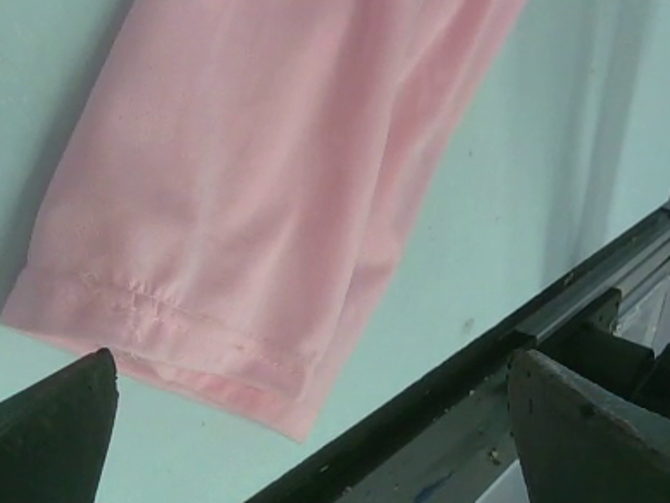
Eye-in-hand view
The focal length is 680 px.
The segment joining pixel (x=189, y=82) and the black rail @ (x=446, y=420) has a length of 12 in.
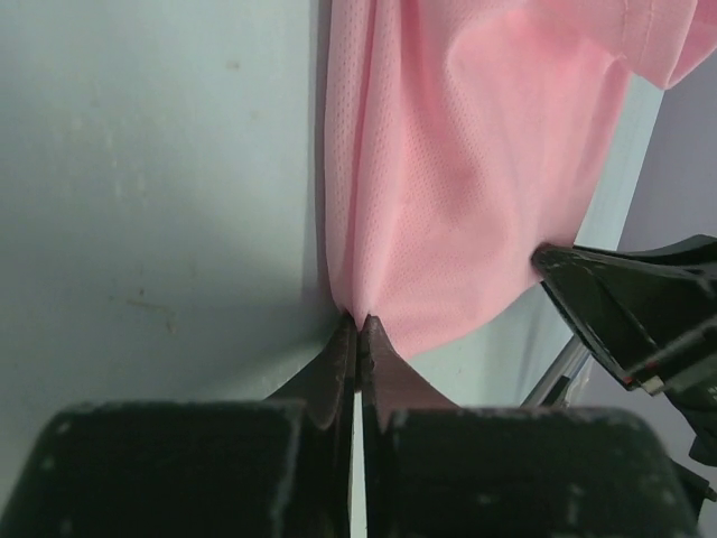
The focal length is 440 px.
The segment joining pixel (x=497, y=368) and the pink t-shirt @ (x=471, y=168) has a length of 8 in.
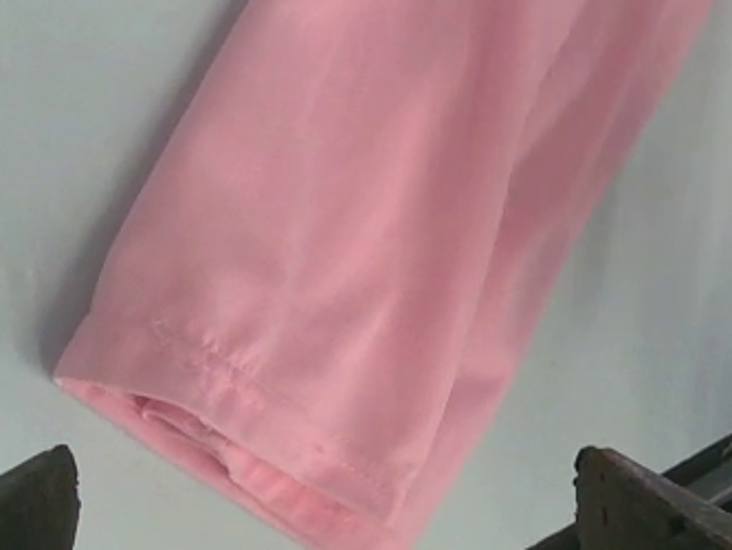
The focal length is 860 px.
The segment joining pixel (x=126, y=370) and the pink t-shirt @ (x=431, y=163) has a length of 5 in.
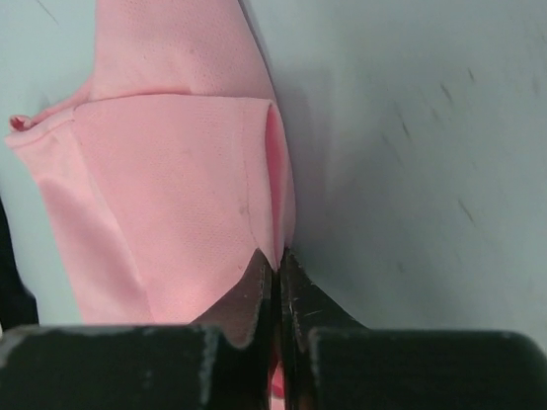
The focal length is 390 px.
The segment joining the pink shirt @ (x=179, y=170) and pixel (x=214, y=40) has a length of 2 in.
